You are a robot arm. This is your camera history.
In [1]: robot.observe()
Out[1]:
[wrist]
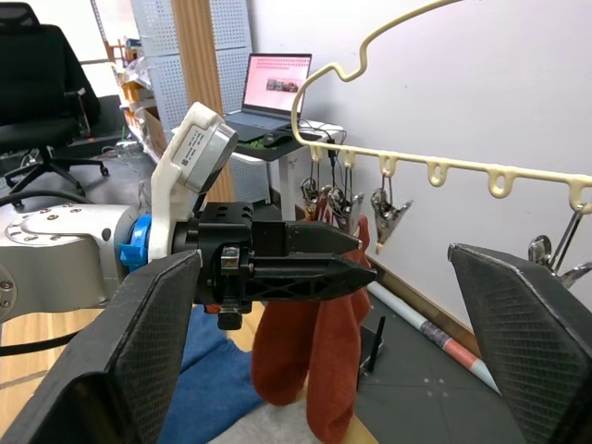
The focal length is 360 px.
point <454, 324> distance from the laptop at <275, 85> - 40 in
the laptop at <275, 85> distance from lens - 53 in
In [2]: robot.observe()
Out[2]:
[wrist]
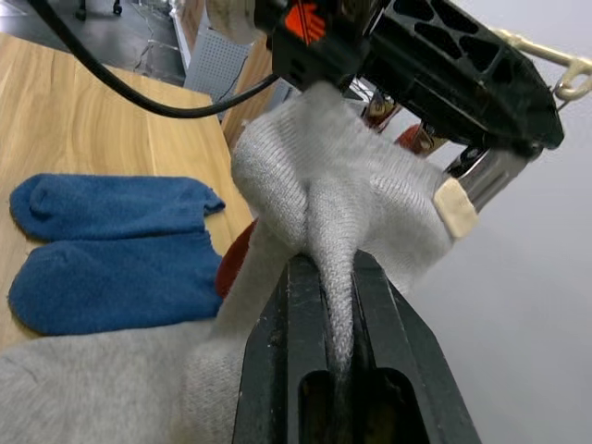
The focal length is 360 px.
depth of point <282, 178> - 4 in
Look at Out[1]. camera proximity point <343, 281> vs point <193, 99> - Point <343, 281>
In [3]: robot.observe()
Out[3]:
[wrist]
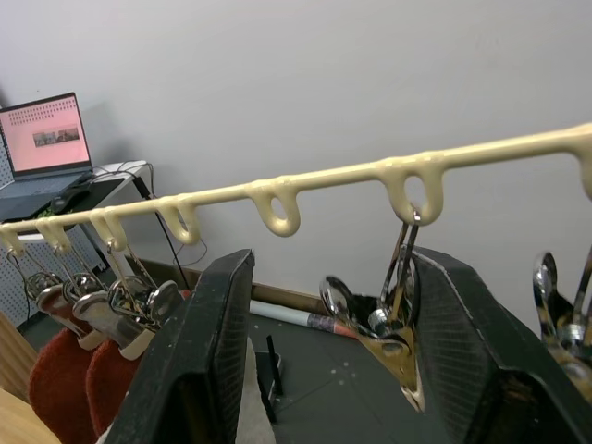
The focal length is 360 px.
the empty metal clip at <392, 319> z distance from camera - 4 in
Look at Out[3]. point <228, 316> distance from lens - 3 in
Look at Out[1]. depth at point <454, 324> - 44 in
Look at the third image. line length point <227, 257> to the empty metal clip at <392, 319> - 2 in
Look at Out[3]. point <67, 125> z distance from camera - 41 in
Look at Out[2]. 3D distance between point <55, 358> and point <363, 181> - 9 in
